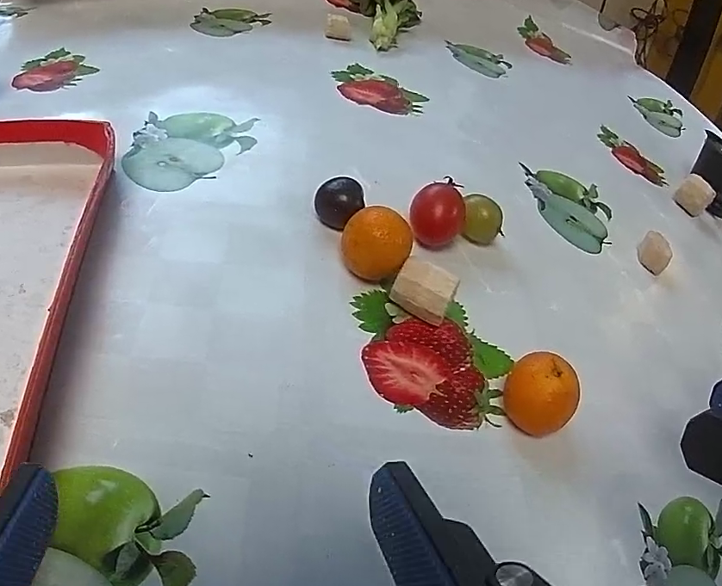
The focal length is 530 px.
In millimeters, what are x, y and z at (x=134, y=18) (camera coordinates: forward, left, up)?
(460, 213, 291)

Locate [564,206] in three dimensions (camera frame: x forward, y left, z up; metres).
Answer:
(0.359, -0.149, 0.061)

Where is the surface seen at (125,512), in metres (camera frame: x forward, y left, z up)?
(0.157, 0.077, -0.076)

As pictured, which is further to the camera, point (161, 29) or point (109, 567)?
point (161, 29)

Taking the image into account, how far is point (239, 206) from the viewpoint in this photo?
27.8 centimetres

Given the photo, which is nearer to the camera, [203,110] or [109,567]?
[109,567]

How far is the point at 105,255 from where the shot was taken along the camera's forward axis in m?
0.234

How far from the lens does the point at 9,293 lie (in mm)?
202

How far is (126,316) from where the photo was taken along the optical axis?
0.212 m

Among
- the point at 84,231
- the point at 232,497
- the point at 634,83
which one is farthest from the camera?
the point at 634,83

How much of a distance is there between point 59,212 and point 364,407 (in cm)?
18.4

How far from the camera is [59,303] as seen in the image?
17.6 centimetres

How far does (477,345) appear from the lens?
24.9 centimetres

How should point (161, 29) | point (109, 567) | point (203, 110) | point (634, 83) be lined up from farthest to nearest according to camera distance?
point (634, 83), point (161, 29), point (203, 110), point (109, 567)

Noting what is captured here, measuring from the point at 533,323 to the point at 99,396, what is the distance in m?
0.212

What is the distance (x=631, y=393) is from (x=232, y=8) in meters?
0.522

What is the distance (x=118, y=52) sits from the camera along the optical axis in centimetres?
39.6

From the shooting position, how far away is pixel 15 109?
12.34 inches

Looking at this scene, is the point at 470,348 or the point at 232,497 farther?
the point at 470,348

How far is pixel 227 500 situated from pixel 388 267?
4.97 inches

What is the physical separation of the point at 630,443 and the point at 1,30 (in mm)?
627

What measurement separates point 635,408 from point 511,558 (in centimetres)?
11.7

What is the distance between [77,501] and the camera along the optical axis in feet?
0.505
